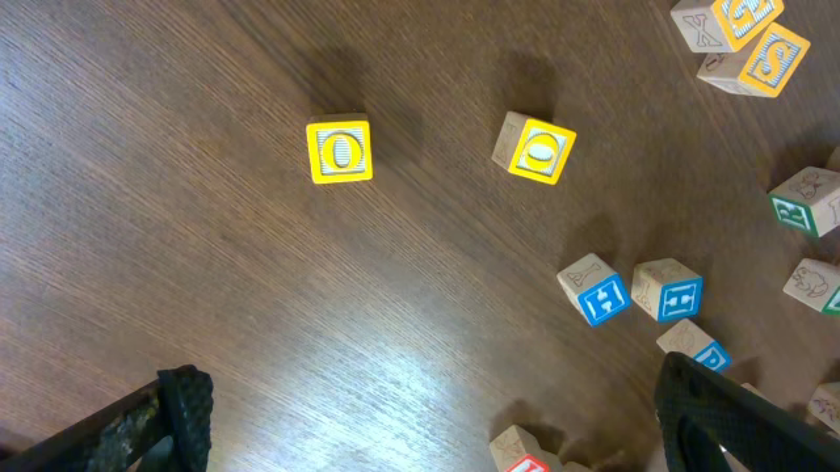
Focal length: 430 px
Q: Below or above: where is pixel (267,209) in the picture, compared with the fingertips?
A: Above
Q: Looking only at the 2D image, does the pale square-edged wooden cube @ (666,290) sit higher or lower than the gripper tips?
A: Higher
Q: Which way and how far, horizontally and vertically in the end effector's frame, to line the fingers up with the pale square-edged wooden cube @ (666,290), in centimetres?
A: Right 16.2 cm, down 8.2 cm
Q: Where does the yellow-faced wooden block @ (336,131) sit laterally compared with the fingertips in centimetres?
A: Left 4.0 cm
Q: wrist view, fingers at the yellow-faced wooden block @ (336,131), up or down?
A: Up
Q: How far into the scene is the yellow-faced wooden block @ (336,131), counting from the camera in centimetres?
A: 20.7 cm
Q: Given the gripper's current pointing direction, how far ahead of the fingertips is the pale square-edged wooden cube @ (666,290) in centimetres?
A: 16.4 cm
